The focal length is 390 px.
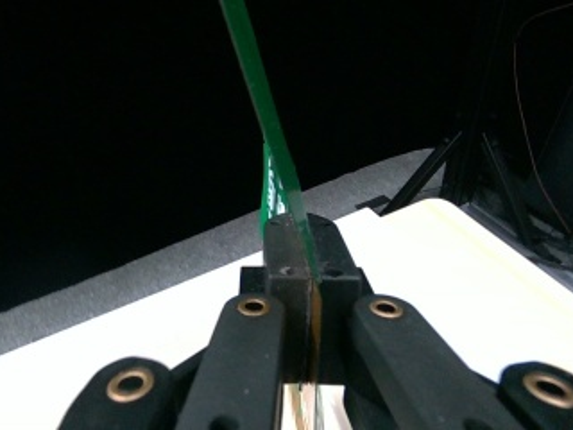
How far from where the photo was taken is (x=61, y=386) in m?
0.326

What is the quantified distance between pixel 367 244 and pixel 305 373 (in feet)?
1.161

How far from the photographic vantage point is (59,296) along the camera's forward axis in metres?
1.140

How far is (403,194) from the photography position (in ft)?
4.305

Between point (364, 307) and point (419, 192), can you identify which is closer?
point (364, 307)

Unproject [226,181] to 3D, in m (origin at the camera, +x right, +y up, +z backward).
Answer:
(-0.173, 0.094, -1.101)

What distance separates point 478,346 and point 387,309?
31.0 cm

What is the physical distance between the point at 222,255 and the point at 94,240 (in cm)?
37.9

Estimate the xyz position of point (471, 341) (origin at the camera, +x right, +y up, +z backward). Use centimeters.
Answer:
(15.5, -10.6, -33.8)

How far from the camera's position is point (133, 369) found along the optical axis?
56 millimetres

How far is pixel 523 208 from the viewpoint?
1266mm

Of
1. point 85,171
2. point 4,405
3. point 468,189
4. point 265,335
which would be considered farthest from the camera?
point 468,189

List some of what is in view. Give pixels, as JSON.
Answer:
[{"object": "pouch", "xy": [274, 146]}]

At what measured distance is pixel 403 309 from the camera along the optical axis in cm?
7.3

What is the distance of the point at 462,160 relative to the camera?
1290 mm

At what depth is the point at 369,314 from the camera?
0.071 metres

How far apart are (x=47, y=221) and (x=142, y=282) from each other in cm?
33.6

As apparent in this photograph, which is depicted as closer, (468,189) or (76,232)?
(76,232)
